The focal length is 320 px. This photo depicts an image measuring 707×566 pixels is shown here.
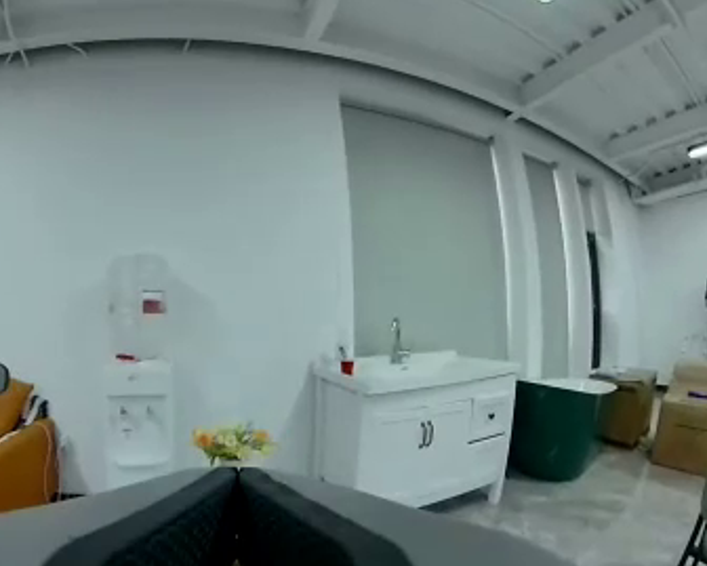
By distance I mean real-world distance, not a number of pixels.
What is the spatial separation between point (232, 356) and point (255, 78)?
5.489ft

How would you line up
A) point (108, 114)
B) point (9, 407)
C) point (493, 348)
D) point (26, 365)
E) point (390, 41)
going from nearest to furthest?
1. point (9, 407)
2. point (26, 365)
3. point (108, 114)
4. point (390, 41)
5. point (493, 348)

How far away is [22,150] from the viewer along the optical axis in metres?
1.086

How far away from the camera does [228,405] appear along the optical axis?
146.2 centimetres

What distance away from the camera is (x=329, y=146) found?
1.926 meters

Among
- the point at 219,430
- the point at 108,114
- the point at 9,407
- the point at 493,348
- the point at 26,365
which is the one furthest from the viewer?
the point at 493,348

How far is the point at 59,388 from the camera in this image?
3.523 ft

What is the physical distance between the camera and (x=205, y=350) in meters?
1.444

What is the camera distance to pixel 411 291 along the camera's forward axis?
220.0cm

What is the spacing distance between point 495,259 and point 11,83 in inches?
143.56

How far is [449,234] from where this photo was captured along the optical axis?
244.1cm

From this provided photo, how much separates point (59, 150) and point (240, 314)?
1.380m

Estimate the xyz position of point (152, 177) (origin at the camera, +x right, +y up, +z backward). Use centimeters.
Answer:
(-100.8, 58.5, -142.2)

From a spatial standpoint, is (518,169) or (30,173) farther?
(518,169)

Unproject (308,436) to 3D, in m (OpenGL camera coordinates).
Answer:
(-0.209, -0.830, -1.632)

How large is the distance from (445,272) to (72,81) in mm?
2724

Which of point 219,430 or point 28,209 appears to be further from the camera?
point 28,209

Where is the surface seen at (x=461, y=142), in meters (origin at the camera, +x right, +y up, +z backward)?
(0.938, 1.152, -2.697)

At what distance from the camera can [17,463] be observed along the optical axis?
0.668m

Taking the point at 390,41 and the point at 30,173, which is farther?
the point at 390,41

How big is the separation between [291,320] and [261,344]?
0.657 ft

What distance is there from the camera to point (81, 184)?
48.77 inches

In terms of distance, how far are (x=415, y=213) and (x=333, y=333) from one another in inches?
42.07
